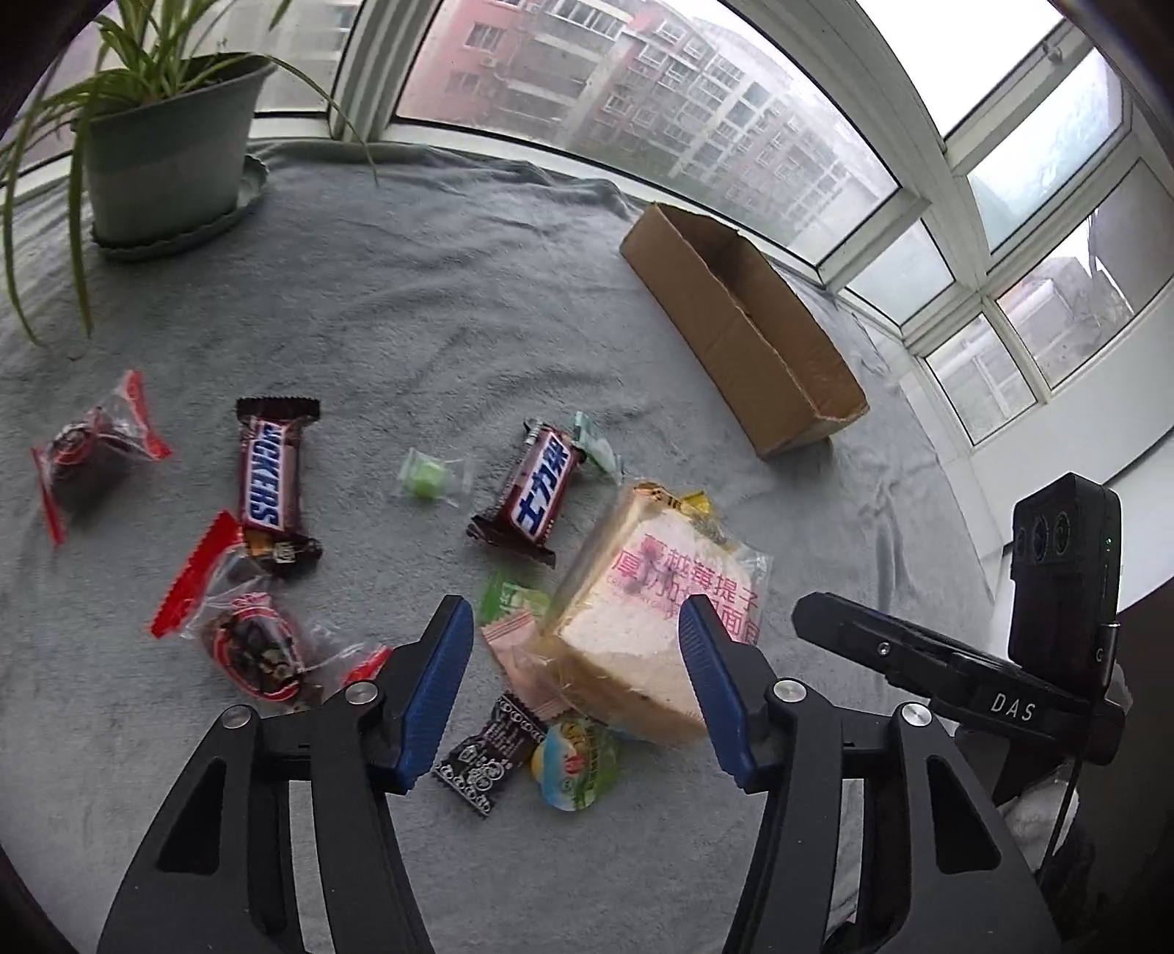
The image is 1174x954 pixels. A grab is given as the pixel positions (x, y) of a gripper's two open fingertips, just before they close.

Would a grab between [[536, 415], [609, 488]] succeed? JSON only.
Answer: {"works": false, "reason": "slips"}

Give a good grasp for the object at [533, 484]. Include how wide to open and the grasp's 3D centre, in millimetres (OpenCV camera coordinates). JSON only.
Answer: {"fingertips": [[492, 444], [578, 516]], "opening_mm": 55, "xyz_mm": [-21, -5, 221]}

